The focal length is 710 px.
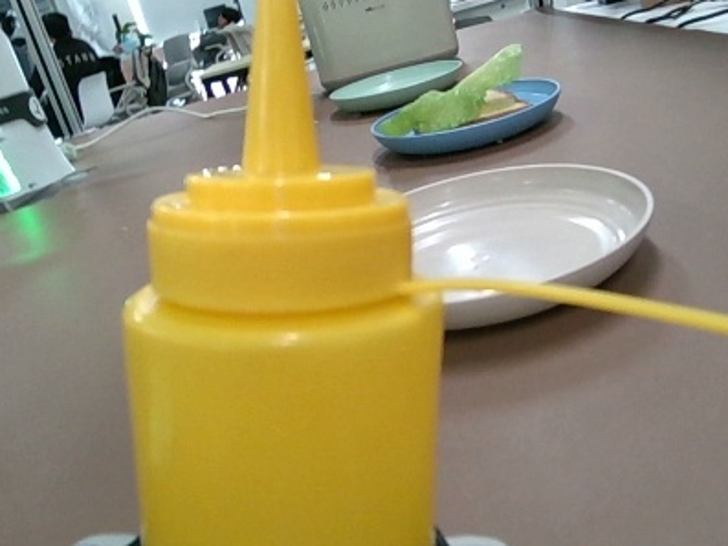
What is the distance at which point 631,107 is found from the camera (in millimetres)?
670

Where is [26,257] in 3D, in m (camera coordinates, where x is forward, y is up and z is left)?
(0.722, 0.016, 0.346)

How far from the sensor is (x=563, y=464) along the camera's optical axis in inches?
10.11

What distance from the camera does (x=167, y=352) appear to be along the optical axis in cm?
9.2

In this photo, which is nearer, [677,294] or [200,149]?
[677,294]

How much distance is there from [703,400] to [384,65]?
101.4cm

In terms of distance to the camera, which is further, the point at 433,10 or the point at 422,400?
the point at 433,10

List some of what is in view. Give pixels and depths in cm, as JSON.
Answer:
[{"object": "bottle", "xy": [285, 409], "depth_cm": 9.0}]

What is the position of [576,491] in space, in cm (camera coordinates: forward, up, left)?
(24.3, -7.4, -7.2)

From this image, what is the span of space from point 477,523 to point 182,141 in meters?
1.042

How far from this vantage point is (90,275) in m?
0.612

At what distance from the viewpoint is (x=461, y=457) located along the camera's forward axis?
0.275 m

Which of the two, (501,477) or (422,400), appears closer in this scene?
(422,400)

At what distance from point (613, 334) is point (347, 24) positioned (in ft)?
3.156

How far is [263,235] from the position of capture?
0.090 metres

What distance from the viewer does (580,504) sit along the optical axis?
0.779 ft

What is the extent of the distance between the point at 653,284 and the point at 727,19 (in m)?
0.810

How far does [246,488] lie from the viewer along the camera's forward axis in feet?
0.303
